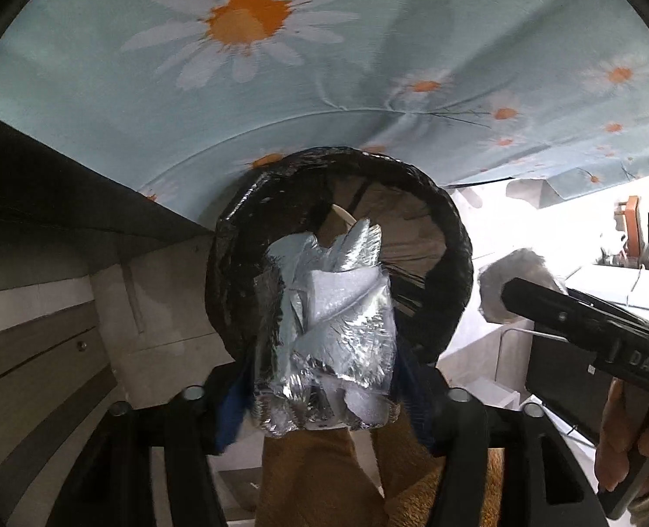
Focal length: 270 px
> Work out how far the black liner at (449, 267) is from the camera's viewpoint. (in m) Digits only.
0.269
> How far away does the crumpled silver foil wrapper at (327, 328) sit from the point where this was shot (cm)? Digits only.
8.1
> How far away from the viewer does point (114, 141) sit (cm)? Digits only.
7.3
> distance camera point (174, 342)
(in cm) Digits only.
67.4
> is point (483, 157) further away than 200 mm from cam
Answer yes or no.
Yes.
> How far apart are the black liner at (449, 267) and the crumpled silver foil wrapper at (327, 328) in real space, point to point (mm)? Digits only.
232
